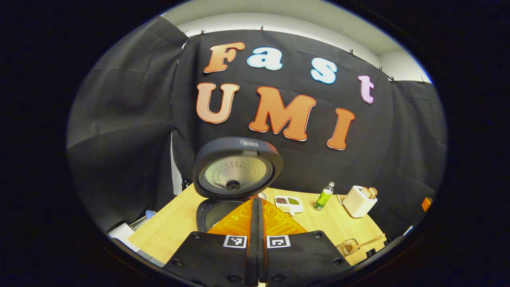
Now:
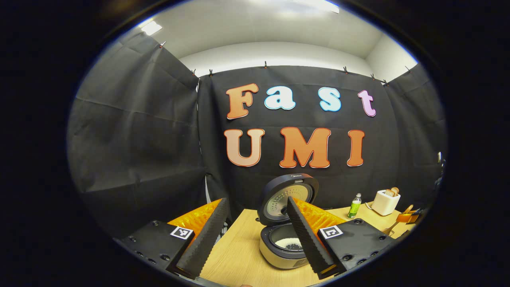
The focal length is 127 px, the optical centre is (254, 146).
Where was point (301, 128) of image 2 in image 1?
[282, 91]
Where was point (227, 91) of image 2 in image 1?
[211, 48]
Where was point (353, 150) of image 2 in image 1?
[337, 130]
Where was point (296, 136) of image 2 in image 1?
[274, 98]
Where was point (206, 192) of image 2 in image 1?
[171, 149]
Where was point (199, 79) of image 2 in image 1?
[189, 38]
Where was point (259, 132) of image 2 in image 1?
[233, 87]
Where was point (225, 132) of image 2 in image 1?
[198, 85]
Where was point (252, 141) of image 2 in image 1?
[224, 96]
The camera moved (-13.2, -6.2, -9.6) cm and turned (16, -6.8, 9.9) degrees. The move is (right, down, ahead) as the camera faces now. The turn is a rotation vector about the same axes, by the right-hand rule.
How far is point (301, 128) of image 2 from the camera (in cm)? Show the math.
Same point in image 1: (282, 91)
Lens distortion: too large to triangulate
Depth ~ 87.6 cm
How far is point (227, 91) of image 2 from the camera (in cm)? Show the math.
Same point in image 1: (211, 48)
Lens distortion: too large to triangulate
Depth ~ 102.5 cm
